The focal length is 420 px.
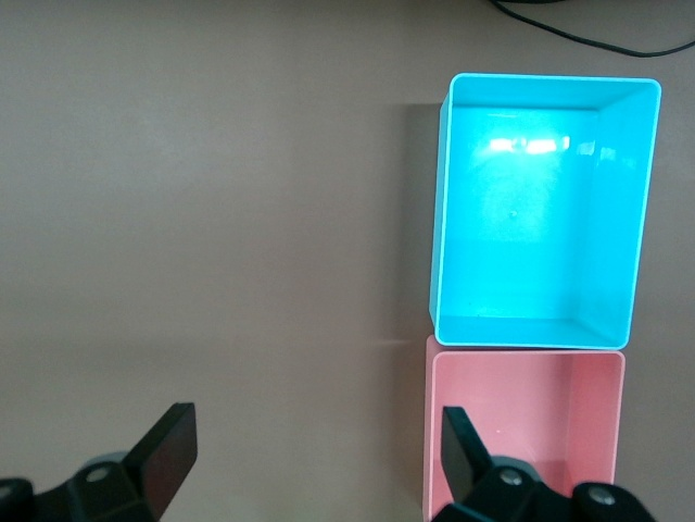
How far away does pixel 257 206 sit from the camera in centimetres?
59.7

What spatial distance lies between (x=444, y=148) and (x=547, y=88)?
14.5 centimetres

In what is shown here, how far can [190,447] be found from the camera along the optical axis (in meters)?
0.144

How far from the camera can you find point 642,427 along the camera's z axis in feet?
2.087

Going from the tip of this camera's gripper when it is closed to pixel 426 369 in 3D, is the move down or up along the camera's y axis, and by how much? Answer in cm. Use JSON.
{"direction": "down", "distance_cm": 9.8}

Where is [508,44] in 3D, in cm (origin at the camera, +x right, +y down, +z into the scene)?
(21.5, -29.6, 56.5)

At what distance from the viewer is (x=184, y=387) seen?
63.5cm

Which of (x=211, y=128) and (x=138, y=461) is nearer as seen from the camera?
(x=138, y=461)

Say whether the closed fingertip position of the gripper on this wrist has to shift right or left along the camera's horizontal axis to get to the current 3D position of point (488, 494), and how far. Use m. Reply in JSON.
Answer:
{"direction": "right", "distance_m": 0.044}

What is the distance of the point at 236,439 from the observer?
64.6cm

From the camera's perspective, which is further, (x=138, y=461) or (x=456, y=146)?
(x=456, y=146)

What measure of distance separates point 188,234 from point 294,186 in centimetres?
16.9

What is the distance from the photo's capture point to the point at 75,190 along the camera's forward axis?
0.597 meters

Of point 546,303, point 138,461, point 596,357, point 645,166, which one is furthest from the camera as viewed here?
point 546,303

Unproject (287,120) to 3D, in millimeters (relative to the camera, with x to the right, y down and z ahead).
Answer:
(-87, -197, 581)

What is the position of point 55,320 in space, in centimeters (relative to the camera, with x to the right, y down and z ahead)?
(-44.0, 8.6, 62.3)

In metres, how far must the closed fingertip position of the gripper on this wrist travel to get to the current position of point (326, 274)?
0.448

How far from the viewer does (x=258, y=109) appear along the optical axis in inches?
22.81

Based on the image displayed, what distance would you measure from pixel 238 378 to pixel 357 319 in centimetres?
20.3

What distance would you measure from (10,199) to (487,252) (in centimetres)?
69.1

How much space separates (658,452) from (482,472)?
0.727 m

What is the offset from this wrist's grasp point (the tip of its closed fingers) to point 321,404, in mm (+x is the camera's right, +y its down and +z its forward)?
(-32, 154, 473)

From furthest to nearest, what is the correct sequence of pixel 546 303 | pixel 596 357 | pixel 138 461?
pixel 546 303
pixel 596 357
pixel 138 461

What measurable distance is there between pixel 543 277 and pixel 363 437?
14.19 inches

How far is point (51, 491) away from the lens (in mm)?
106

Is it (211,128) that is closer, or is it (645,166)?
(645,166)

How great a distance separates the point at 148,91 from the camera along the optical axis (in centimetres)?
57.8
